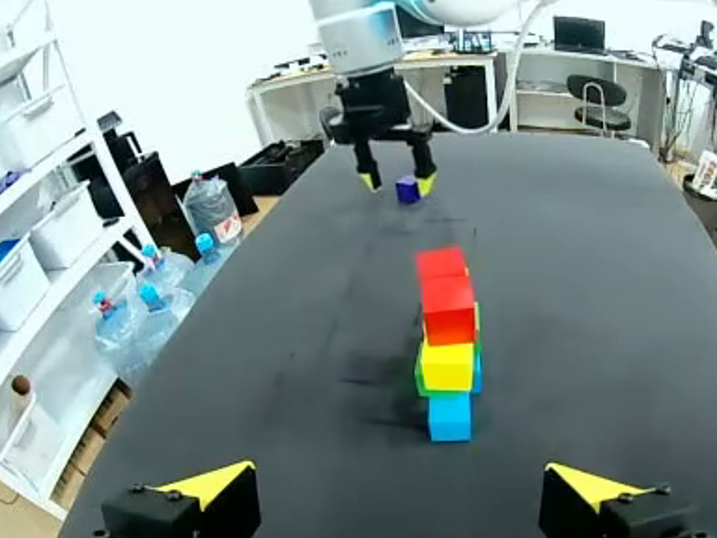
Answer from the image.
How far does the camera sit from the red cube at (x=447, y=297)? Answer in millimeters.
232mm

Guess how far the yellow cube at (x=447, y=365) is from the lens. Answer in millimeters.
240mm

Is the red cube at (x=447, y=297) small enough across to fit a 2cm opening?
no

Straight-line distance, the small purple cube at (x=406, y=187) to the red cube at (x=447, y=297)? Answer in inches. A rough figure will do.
14in

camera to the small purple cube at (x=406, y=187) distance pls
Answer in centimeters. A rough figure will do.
54cm

